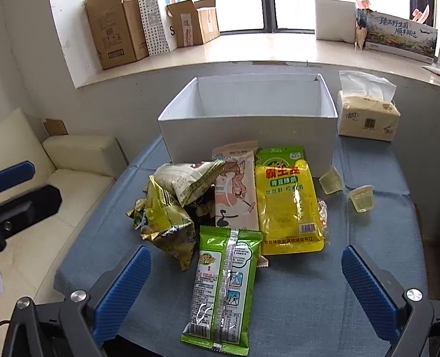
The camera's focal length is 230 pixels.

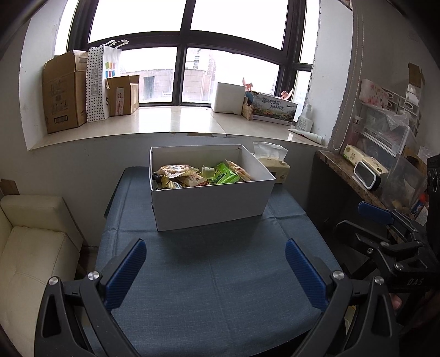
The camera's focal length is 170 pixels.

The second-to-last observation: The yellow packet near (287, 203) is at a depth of 27.6 centimeters.
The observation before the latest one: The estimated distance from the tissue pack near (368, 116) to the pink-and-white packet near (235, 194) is 33.1 centimeters.
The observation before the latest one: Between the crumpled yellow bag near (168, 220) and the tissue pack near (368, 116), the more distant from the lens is the tissue pack.
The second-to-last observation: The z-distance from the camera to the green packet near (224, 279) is 24.0 centimeters.
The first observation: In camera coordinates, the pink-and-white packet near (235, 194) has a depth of 30.4 centimeters.
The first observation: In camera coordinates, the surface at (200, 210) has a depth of 32.7 centimeters.
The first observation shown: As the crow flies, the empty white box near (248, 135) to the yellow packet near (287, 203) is 12.5 centimeters.
